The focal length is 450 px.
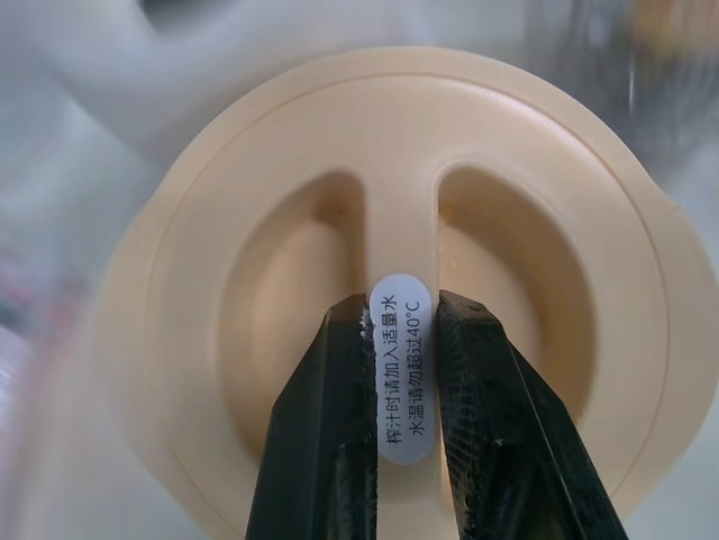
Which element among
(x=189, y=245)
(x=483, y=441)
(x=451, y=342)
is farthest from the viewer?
(x=189, y=245)

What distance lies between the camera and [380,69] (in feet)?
0.351

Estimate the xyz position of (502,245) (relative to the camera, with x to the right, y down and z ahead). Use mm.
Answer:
(38, -7, 118)

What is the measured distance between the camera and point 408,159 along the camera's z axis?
10.6 cm

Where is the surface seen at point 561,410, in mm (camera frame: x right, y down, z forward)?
(29, 20, 65)

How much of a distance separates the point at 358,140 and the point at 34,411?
0.872 ft

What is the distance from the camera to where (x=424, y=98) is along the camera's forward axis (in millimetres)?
107

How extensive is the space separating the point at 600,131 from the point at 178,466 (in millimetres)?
127

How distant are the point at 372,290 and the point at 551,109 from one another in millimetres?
60

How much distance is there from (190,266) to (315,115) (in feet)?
0.156

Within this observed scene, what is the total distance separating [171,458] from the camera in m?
0.099

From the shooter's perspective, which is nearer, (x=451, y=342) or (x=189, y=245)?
(x=451, y=342)

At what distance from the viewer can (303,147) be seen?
108mm

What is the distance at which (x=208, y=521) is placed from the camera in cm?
10.3

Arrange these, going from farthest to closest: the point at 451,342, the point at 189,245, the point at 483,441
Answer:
the point at 189,245 > the point at 451,342 > the point at 483,441

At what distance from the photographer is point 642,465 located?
0.324ft

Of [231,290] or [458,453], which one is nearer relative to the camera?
[458,453]

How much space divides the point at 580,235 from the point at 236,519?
4.08 inches

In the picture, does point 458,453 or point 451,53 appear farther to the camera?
point 451,53

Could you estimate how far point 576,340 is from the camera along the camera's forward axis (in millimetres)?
106

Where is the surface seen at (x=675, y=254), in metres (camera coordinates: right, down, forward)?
(0.070, -0.004, 0.098)

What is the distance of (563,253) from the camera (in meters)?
0.111
